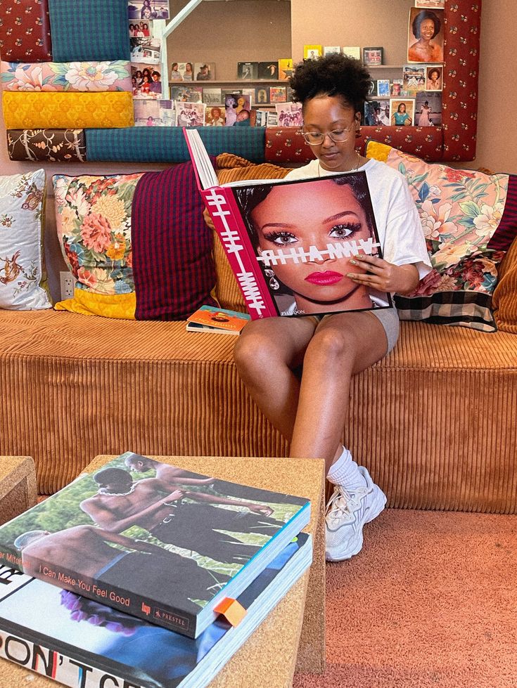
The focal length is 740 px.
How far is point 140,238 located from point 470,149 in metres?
1.09

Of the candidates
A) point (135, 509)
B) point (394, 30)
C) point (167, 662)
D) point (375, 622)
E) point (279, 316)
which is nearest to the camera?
point (167, 662)

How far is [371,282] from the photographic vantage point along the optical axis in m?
1.64

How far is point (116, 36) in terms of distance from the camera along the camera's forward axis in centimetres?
248

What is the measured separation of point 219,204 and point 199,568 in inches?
37.8

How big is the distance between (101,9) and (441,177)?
1.26m

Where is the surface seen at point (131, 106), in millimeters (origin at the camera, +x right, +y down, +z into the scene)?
(-430, -808, 2531)

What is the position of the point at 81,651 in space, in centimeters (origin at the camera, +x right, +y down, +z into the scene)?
(-17, 29, 71)

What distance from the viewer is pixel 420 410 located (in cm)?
179

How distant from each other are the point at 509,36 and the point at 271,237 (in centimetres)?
128

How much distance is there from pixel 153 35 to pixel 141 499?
2000mm

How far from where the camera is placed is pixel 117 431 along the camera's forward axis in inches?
75.0

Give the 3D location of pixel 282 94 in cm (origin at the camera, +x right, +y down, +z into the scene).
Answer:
(8, -82, 245)

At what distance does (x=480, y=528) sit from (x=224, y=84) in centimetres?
160

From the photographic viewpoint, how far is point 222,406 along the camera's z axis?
1.85m

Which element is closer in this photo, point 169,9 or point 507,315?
point 507,315

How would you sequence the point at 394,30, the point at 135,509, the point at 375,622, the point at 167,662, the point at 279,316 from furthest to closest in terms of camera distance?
the point at 394,30 → the point at 279,316 → the point at 375,622 → the point at 135,509 → the point at 167,662

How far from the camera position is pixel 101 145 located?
2.55 m

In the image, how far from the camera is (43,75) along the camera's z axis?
2539mm

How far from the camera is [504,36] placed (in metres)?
2.33

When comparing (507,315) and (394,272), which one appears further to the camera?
(507,315)

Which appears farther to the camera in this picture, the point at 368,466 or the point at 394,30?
the point at 394,30

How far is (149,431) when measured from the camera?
189cm
